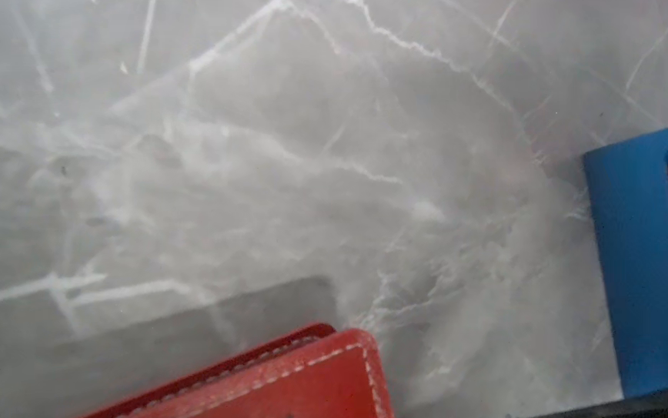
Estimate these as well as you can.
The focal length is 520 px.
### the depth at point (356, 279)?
Approximately 0.125 meters

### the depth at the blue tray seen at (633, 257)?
Approximately 0.155 meters

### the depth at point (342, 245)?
Approximately 0.125 meters

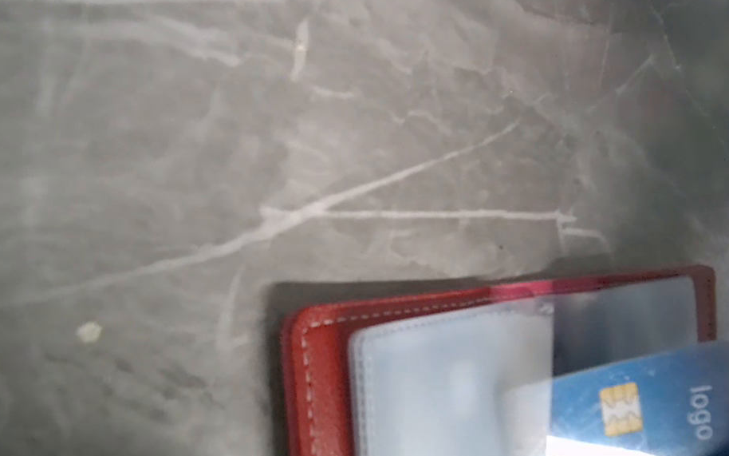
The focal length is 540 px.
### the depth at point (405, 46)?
Approximately 0.118 meters

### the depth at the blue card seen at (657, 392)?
Approximately 0.120 meters

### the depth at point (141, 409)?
Approximately 0.077 meters

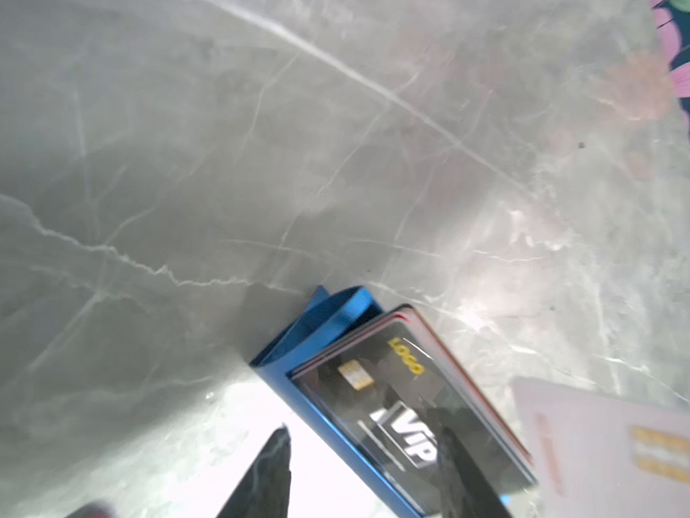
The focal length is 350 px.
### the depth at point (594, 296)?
Approximately 0.246 meters

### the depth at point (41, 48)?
Approximately 0.129 meters

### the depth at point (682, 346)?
Approximately 0.293 meters

